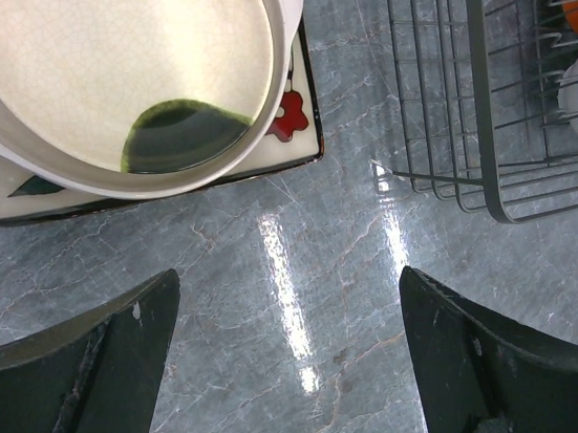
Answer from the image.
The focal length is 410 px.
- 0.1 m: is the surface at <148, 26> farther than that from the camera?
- yes
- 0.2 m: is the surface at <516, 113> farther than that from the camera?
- yes
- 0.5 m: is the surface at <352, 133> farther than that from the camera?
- no
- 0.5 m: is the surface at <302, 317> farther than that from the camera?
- no
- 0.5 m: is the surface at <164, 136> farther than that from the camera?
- no
